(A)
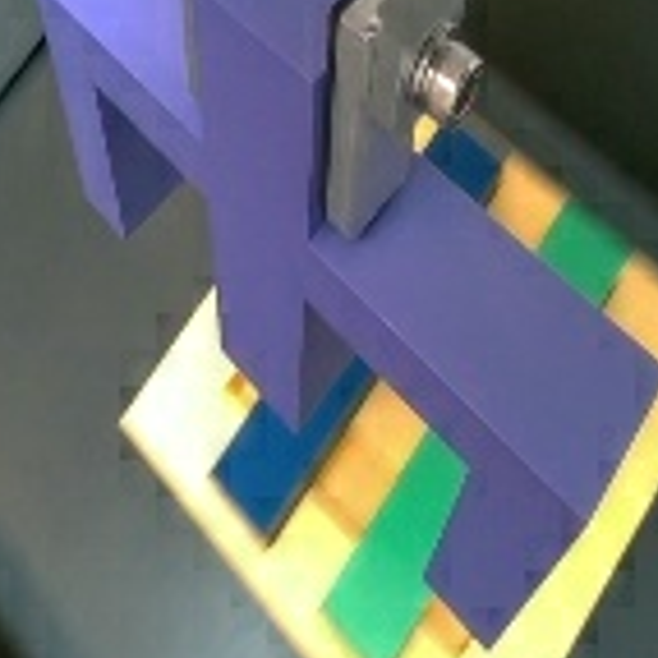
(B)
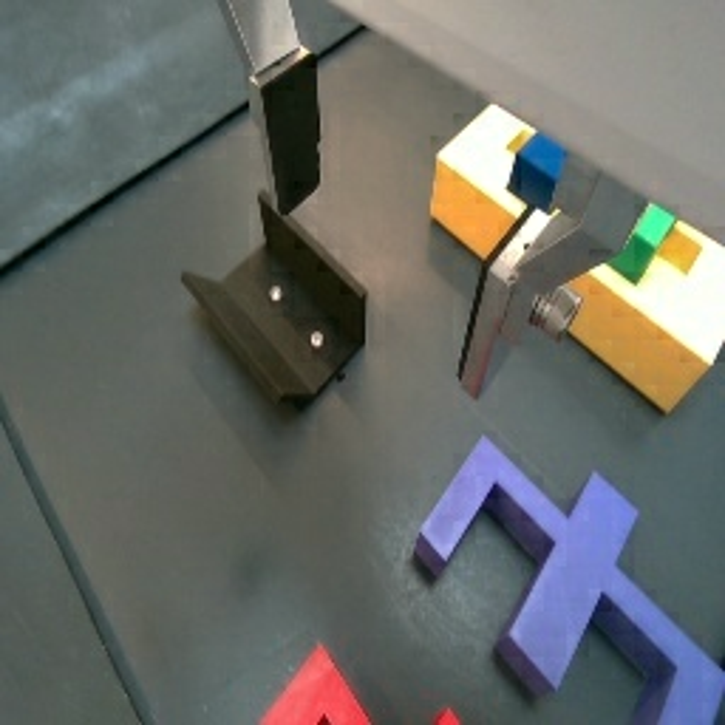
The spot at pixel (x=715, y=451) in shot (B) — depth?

31.8 centimetres.

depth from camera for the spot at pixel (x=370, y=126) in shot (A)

12.5 centimetres.

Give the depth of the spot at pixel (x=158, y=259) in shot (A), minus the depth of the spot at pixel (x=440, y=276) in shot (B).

8.7 centimetres.

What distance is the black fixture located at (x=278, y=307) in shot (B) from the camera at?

36.8 centimetres.

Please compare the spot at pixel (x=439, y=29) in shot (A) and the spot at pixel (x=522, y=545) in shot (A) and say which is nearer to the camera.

The spot at pixel (x=439, y=29) in shot (A).

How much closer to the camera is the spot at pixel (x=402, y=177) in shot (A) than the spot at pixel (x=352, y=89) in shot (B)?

36.8 centimetres.

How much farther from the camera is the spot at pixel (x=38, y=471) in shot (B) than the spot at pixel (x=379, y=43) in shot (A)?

20.3 centimetres.

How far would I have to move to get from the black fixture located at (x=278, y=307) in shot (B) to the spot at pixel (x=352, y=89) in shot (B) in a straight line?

25.9 centimetres.

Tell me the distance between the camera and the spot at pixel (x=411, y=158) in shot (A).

14.7 centimetres.

